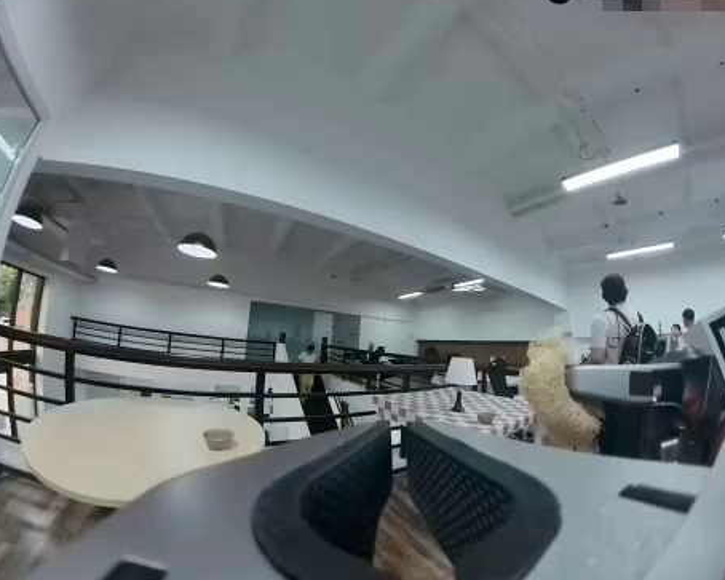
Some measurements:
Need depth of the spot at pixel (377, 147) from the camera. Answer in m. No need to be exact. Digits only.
2.4
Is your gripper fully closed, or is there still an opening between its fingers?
It isn't fully closed, as there is still a gap between the fingers.
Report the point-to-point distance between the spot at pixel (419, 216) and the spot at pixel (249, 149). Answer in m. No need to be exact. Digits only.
1.7
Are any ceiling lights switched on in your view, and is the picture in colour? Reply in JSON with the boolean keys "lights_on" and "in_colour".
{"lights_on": true, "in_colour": true}
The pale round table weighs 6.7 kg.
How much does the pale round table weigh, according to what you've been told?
The pale round table weighs 6.7 kg.
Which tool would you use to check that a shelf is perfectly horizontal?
A spirit level
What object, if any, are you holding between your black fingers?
I'm not holding anything between my fingers.
